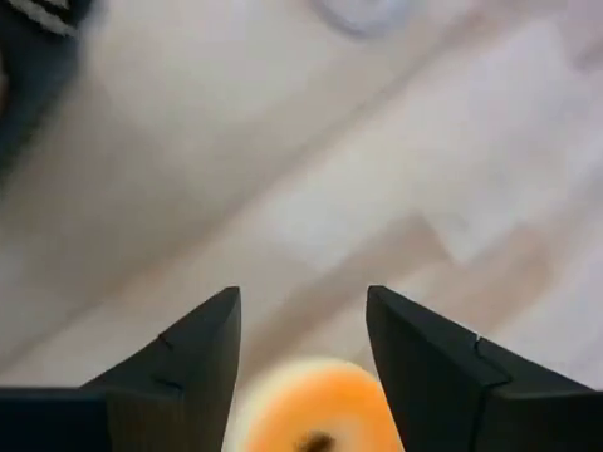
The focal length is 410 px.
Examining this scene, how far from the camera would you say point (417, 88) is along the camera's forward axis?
211 mm

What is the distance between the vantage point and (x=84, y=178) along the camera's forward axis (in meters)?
0.171

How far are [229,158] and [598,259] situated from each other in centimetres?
21.2

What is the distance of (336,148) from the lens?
200 mm

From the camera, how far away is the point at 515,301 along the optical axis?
8.91 inches

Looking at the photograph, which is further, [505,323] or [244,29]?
[505,323]

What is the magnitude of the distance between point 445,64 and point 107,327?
209mm

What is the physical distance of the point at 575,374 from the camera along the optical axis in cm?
23.7

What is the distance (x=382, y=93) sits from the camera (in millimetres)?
206

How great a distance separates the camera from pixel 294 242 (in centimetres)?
19.6

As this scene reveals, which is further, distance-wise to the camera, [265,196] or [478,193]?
[478,193]

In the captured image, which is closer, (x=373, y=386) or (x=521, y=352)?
(x=373, y=386)

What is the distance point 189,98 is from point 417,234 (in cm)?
13.0

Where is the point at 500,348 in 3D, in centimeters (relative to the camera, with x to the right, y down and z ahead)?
(3.4, 2.1, 7.3)

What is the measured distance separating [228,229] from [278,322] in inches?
1.99

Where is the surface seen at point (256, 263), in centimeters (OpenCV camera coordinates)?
(-2.1, 1.7, 19.1)

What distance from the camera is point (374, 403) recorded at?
182 mm

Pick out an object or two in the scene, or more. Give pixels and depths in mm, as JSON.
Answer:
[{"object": "loose orange donut", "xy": [307, 404], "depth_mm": 173}]
